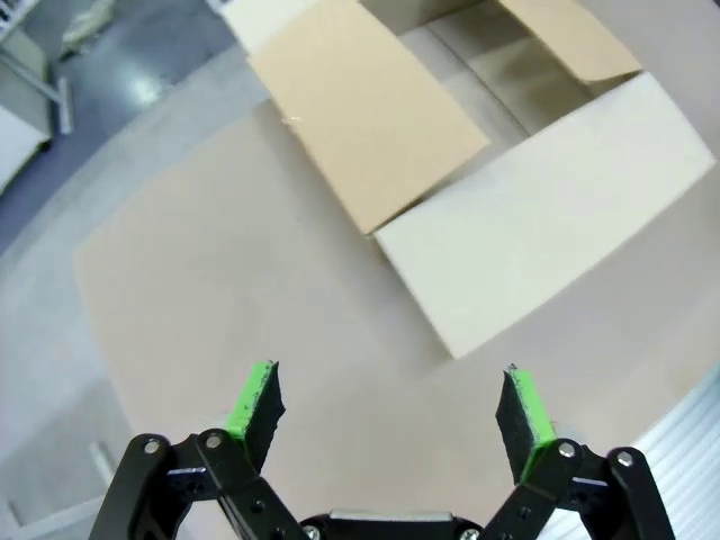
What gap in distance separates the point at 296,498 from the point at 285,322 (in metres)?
0.198

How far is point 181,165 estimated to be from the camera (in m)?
0.490

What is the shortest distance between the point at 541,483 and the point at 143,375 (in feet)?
1.622

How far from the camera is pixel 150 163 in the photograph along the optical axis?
150.6 cm

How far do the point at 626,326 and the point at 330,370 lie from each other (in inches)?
13.00

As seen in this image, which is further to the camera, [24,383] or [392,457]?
[24,383]

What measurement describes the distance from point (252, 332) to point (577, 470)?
39.8 centimetres

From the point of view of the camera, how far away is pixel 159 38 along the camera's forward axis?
1654 millimetres

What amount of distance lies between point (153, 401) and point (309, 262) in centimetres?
26.2

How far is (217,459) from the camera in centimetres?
8.9

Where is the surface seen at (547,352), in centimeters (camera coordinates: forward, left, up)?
(39.8, -18.9, -6.6)

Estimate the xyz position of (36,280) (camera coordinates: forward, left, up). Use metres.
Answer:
(1.509, 1.612, 0.048)

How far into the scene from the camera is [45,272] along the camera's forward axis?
1506mm

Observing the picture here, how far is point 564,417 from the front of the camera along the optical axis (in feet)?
1.252

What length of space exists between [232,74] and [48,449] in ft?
6.284

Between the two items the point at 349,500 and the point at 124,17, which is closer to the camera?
the point at 349,500

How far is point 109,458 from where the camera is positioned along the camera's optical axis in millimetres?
1314

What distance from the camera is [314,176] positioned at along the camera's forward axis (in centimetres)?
46.5

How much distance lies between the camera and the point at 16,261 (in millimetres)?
1555

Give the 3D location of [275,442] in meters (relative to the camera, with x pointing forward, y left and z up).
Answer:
(0.417, 0.102, -0.167)
